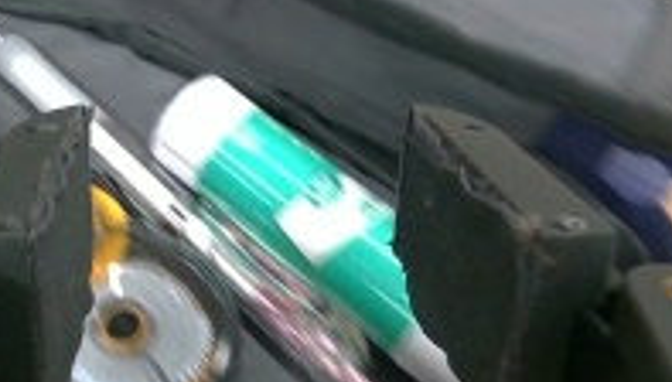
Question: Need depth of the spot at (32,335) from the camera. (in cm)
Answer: Somewhere near 7.0 cm.

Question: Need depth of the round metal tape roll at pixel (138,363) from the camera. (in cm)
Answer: Somewhere near 15.9 cm.

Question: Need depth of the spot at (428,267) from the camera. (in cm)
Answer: Somewhere near 9.9 cm.

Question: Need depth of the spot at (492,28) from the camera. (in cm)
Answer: Somewhere near 16.1 cm.

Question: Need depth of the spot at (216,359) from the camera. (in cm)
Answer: Somewhere near 16.4 cm.

